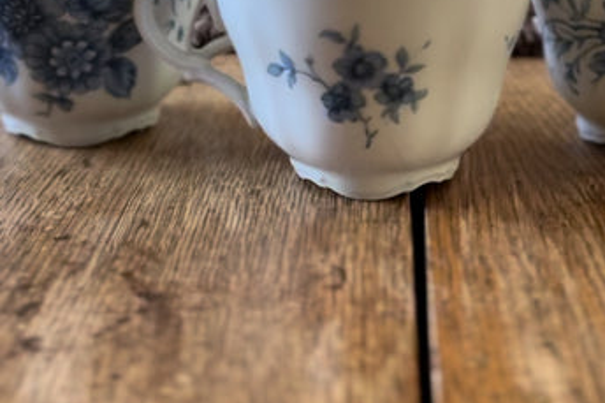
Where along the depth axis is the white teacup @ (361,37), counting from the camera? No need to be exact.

428 mm

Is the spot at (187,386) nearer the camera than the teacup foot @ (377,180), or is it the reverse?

the spot at (187,386)

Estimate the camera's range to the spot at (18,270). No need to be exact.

412 mm

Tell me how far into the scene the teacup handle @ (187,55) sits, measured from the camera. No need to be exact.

474 mm

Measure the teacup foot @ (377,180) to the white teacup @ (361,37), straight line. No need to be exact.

42 mm

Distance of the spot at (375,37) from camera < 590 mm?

yes

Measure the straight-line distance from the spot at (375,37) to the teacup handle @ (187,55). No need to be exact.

70 mm

